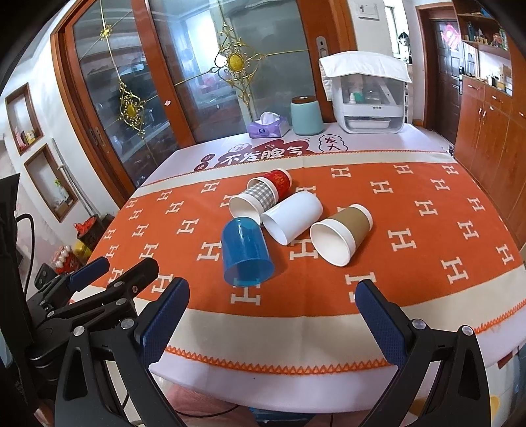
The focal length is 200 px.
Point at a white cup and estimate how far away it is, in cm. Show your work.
Position in the image: (292, 216)
Edges: (269, 233), (319, 200)
Span in pixels = √((319 - 269)² + (233 - 200)²) = 60 px
Real span ≈ 10.2 cm
Distance from the camera = focal length · real span / span in pixels = 200 · 10.2 / 60 = 34.0 cm
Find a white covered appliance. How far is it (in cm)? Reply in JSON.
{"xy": [371, 95], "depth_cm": 50.3}
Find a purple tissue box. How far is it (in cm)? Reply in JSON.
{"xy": [268, 126], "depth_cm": 67.1}
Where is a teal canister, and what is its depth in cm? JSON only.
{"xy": [306, 115], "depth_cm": 59.8}
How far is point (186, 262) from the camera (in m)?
0.355
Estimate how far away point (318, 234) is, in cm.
29.8
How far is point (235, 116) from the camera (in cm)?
79.4
